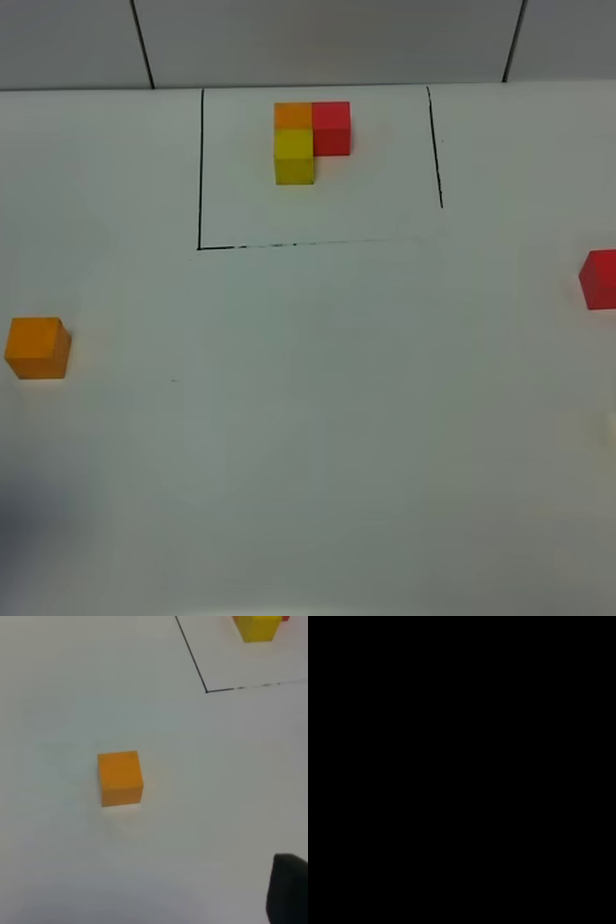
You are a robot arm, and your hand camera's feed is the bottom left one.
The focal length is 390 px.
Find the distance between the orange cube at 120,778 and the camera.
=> It's about 0.360 meters away.
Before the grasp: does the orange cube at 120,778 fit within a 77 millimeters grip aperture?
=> Yes
